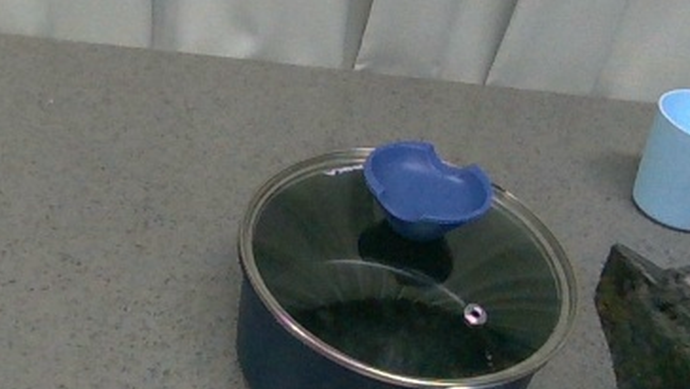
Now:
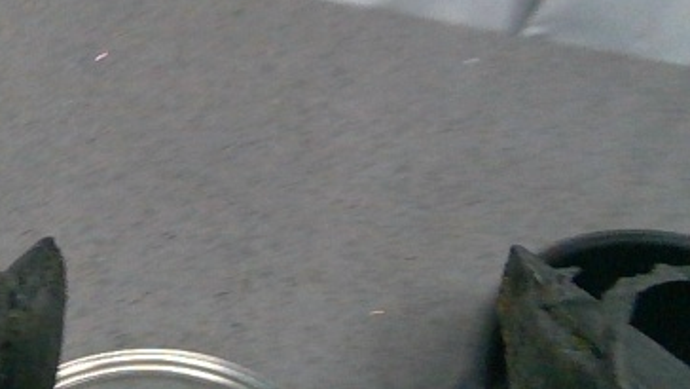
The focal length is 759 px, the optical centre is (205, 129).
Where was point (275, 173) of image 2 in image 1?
[169, 163]
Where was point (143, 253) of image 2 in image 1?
[79, 211]
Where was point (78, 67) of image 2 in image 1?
[35, 108]
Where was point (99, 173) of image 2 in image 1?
[50, 169]
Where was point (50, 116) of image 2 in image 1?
[17, 138]
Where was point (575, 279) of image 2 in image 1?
on the gripper
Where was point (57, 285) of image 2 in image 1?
on the gripper
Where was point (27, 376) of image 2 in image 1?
on the gripper
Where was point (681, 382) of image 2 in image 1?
on the gripper
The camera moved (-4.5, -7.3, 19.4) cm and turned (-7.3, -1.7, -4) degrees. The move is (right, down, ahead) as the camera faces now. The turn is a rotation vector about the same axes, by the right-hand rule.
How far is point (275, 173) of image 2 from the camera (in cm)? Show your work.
Same point in image 1: (169, 163)
Lens distortion: small
With the camera's turn undone = (169, 163) rotated by (7.3, 1.7, 4) degrees = (193, 64)
Shift in y = 64 - 173 = -109 px
Pixels from centre = 64 - 129 = -65 px
Depth = (focal length × move down - pixels from centre × move ahead) / shift = (759 × (-7.3) - (-65) × 19.4) / (-109) = (-5540.7 - (-1261)) / (-109) = -4279.7 / (-109) = 39.3 cm
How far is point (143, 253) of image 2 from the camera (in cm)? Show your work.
Same point in image 1: (79, 211)
Lens distortion: small
With the camera's turn undone = (79, 211) rotated by (7.3, 1.7, 4) degrees = (101, 106)
Shift in y = 106 - 253 = -147 px
Pixels from centre = 106 - 129 = -23 px
Depth = (focal length × move down - pixels from centre × move ahead) / shift = (759 × (-7.3) - (-23) × 19.4) / (-147) = (-5540.7 - (-446.2)) / (-147) = -5094.5 / (-147) = 34.7 cm
